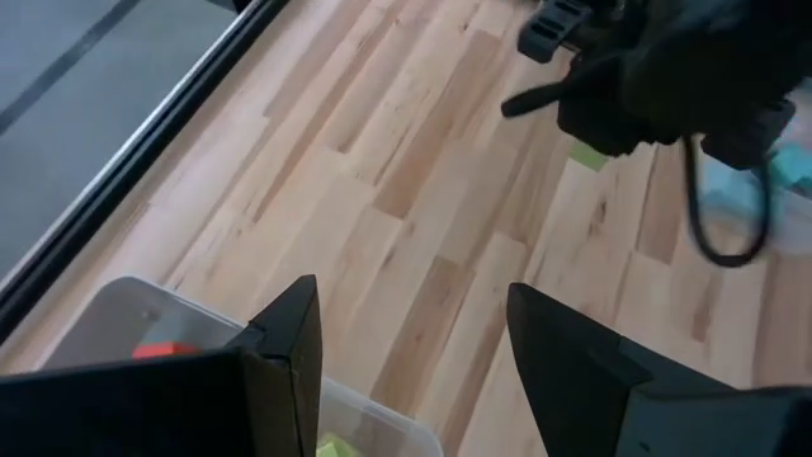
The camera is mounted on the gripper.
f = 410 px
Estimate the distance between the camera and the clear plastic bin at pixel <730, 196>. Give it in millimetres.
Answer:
~414mm
